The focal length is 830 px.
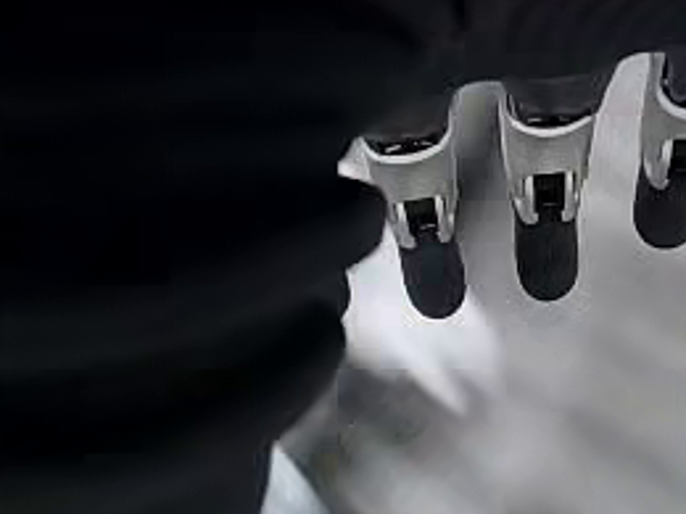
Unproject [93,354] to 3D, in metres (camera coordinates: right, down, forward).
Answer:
(-0.015, 0.006, 0.054)

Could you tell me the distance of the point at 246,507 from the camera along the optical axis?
6.8cm

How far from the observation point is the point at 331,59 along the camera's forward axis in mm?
54

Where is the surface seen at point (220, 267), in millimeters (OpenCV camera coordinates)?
(-8, 1, 55)

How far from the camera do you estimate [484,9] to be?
2.47 inches

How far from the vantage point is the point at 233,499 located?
0.213 ft

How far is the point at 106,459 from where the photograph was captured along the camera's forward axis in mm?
58

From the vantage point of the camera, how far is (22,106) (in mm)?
48

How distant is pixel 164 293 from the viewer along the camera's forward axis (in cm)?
5.4

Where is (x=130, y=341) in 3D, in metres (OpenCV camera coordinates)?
(-0.013, 0.005, 0.054)

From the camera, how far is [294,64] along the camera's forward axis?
5.3 cm

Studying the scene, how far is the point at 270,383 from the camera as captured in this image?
0.062 m
